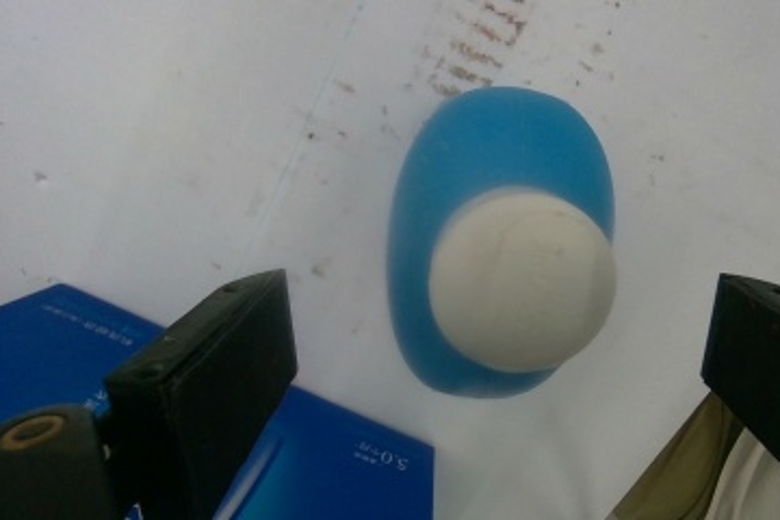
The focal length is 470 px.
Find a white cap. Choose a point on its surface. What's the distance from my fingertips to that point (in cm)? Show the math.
Where the fingertips would meet: pixel (490, 291), depth ≈ 11.4 cm
White cap: pixel (523, 278), depth ≈ 7.0 cm
Ahead = object depth - fingertip depth = 7.0 - 11.4 = -4.4 cm
Right of the fingertips ≈ 0.1 cm
Down from the fingertips ≈ -0.5 cm
Distance = √(ahead² + right² + down²) = √((-4.4)² + 0.1² + (-0.5)²) = 4.4 cm
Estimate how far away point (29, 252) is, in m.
0.261
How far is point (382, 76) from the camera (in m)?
0.248
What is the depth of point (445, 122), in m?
0.102
